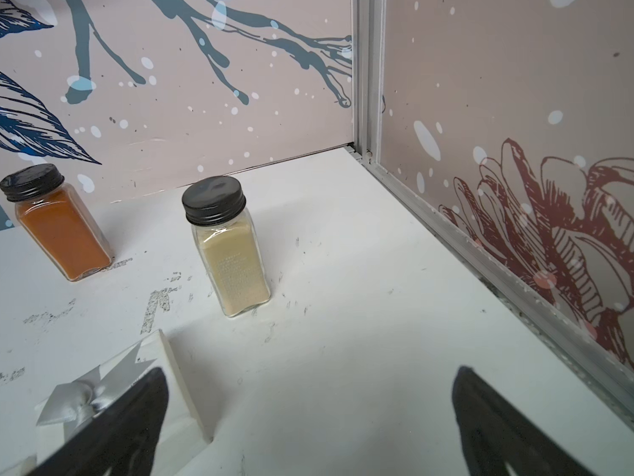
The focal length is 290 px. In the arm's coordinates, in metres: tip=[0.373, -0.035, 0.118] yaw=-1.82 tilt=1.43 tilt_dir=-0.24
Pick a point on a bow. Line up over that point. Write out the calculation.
Bow: pixel (79, 399)
Spot straight below the gripper: below the picture
Offset right in the picture ≈ -0.140 m
Offset up in the picture ≈ 0.029 m
Picture right, in the arm's axes = (cos(yaw), sin(yaw)) = (cos(-1.82), sin(-1.82)) = (-0.247, -0.969)
Picture up, in the arm's axes = (-sin(yaw), cos(yaw)) = (0.969, -0.247)
Move = offset right × picture right + offset up × picture up = -0.140 × (-0.247, -0.969) + 0.029 × (0.969, -0.247) = (0.063, 0.128) m
Target = tip + move = (0.373, -0.035) + (0.063, 0.128) = (0.436, 0.093) m
Distance to move = √(0.063² + 0.128²) = 0.143 m
Lined up before moving (within 0.02 m)? 0.143 ≥ 0.02, so no
